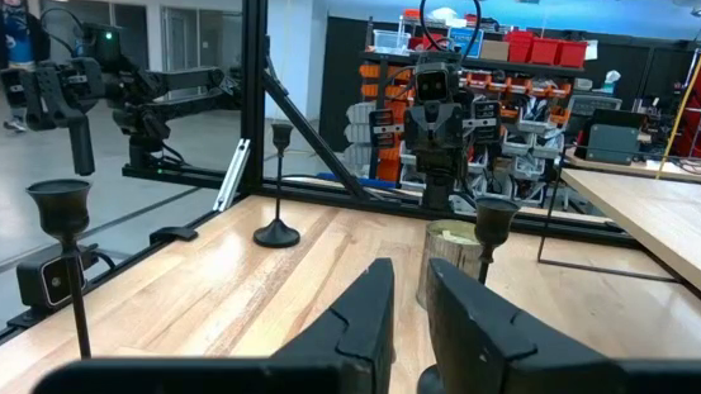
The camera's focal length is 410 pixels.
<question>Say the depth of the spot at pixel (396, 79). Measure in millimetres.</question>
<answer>~2471mm.</answer>
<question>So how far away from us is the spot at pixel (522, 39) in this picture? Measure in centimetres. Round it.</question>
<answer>~214cm.</answer>
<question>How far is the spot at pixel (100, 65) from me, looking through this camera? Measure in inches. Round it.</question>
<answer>~29in.</answer>
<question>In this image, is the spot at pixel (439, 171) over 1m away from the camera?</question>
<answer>No.</answer>
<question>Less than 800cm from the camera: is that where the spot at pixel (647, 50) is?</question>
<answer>Yes.</answer>
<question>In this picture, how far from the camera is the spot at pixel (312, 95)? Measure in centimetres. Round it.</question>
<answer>~472cm.</answer>
